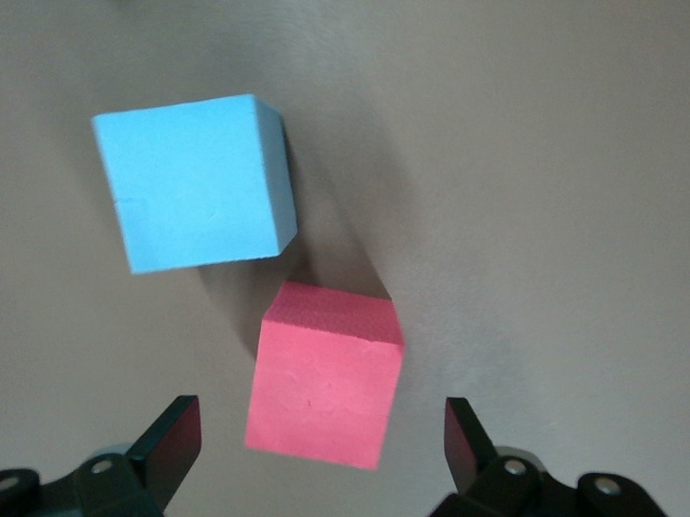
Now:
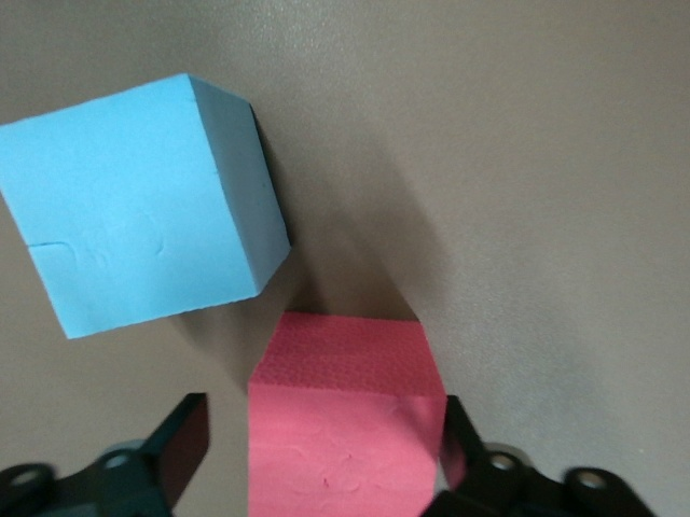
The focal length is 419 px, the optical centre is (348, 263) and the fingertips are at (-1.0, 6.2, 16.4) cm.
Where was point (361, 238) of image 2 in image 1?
[353, 230]
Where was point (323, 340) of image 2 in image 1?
[316, 303]
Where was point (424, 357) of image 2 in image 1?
[392, 322]
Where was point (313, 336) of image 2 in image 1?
[308, 299]
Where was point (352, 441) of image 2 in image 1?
[332, 373]
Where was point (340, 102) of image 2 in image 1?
[349, 123]
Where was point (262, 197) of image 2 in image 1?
[284, 186]
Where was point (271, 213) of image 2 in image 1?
[288, 200]
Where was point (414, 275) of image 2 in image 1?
[391, 263]
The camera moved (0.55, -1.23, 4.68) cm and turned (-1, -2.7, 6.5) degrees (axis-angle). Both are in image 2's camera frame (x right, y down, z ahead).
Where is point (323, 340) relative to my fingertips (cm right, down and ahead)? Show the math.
Same point in image 1: (316, 303)
Lens distortion: small
Corrected for the turn = (316, 303) rotated by (1, 2.7, -6.5) degrees = (340, 298)
Disparity in y = 298 - 340 = -42 px
Pixels from centre = 298 - 263 = 35 px
Depth = (focal length × move down - pixels from centre × move ahead) / disparity = (419 × (-1.23) - 35 × 4.68) / (-42) = (-515.37 - 163.8) / (-42) = -679.17 / (-42) = 16.2 cm
Right of the camera = (x - centre x) × depth / focal length = (323 - 348) × 16.2 / 419 = -1.0 cm
Down from the camera = (y - centre y) × depth / focal length = (340 - 263) × 16.2 / 419 = 3.0 cm
Offset = (right, down, depth) - fingertips = (-1.0, 3.0, 16.2) - (-1.0, 6.2, 16.4) = (0.0, -3.2, -0.2) cm
Between the fingers? no
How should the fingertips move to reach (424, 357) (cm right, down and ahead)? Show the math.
Same point in image 1: (392, 322)
Lens distortion: small
Corrected for the turn = (392, 322) rotated by (1, 2.7, -6.5) degrees = (418, 308)
Disparity in y = 308 - 357 = -49 px
Pixels from centre = 308 - 263 = 45 px
Depth = (focal length × move down - pixels from centre × move ahead) / disparity = (419 × (-1.23) - 45 × 4.68) / (-49) = (-515.37 - 210.6) / (-49) = -725.97 / (-49) = 14.8 cm
Right of the camera = (x - centre x) × depth / focal length = (424 - 348) × 14.8 / 419 = 2.7 cm
Down from the camera = (y - centre y) × depth / focal length = (357 - 263) × 14.8 / 419 = 3.3 cm
Offset = (right, down, depth) - fingertips = (2.7, 3.3, 14.8) - (-1.0, 6.2, 16.4) = (3.7, -2.9, -1.6) cm
Between the fingers? no
